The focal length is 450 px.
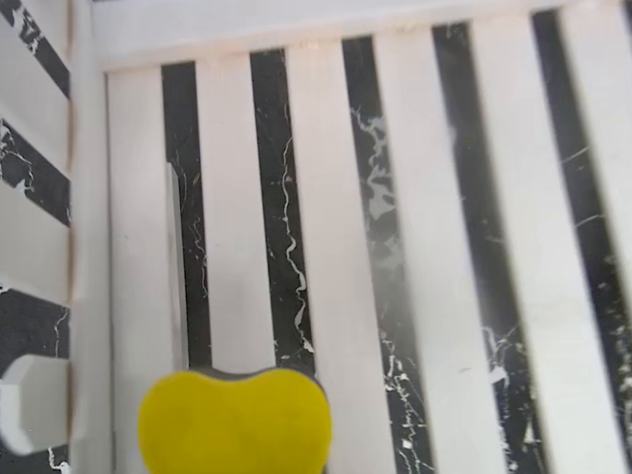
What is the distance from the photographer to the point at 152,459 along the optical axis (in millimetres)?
80

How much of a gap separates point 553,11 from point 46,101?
0.165 meters

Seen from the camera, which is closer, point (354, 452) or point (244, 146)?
point (354, 452)

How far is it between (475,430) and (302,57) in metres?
0.121

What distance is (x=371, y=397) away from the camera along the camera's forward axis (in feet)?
0.434

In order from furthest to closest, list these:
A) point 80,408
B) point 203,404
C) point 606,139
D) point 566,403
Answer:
point 606,139 > point 566,403 > point 80,408 > point 203,404

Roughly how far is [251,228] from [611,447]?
4.53 inches

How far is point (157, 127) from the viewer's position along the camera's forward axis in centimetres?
15.3

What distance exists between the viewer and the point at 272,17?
0.513 ft

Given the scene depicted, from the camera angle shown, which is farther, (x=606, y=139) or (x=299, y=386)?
(x=606, y=139)

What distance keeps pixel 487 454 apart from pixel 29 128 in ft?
0.488

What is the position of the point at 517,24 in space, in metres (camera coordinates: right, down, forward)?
(0.063, -0.064, 0.168)

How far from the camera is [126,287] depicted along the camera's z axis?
13.7 centimetres

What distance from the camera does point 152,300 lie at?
0.448ft

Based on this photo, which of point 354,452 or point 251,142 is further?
point 251,142

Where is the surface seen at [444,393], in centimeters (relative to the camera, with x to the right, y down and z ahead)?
(3.5, 4.2, 13.4)

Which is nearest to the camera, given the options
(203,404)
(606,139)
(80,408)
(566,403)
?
(203,404)

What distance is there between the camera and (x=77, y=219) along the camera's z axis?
0.410 ft

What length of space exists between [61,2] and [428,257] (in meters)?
0.137

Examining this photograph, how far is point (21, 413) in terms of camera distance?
90 mm

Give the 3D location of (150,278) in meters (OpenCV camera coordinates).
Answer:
(-0.054, 0.012, 0.138)

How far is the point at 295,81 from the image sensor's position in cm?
15.7

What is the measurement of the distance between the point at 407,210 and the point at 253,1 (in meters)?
0.083
